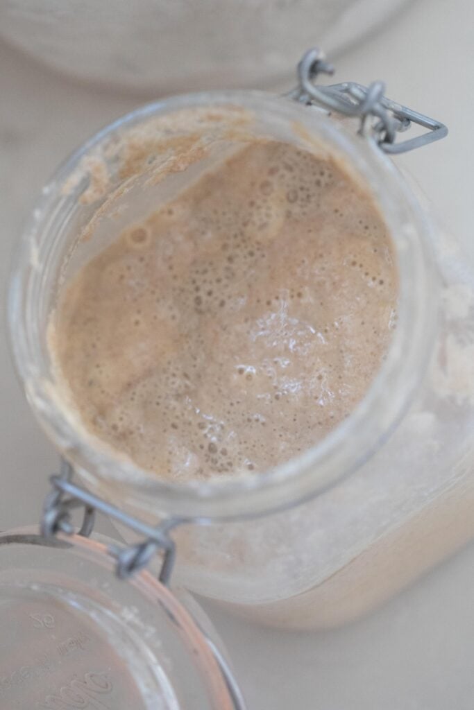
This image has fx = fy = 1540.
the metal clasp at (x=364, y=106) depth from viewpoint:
35.4 centimetres
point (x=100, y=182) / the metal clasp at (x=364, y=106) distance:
7.0 centimetres
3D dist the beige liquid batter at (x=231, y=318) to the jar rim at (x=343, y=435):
8.1 centimetres
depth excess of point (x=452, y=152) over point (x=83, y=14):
6.4 centimetres
